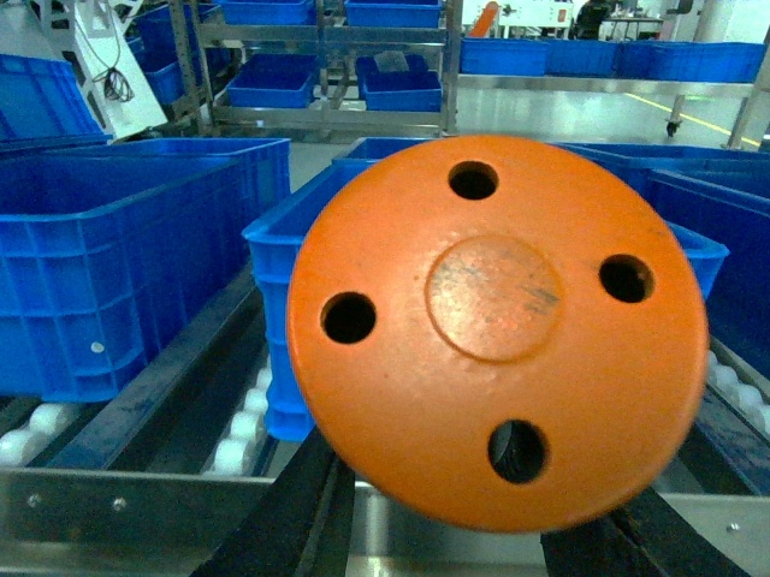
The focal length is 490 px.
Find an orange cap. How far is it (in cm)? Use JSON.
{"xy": [496, 331], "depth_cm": 7.5}
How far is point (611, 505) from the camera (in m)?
0.067
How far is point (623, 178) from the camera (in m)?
0.772
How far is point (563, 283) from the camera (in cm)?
7.7
